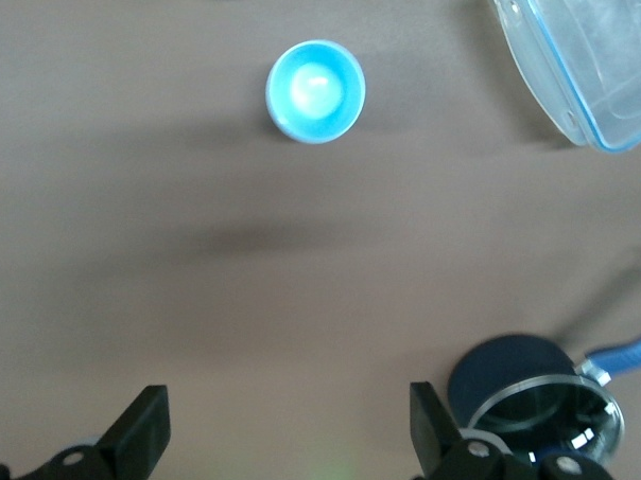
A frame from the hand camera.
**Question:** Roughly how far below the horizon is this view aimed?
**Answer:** Around 69°.

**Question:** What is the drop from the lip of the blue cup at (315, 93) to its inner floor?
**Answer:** Around 4.4 centimeters.

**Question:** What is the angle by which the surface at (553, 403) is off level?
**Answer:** Around 15°.

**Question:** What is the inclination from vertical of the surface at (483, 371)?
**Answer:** Around 2°.

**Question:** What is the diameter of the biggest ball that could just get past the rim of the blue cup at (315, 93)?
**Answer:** Around 7.7 centimeters.

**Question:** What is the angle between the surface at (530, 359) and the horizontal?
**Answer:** Around 89°.

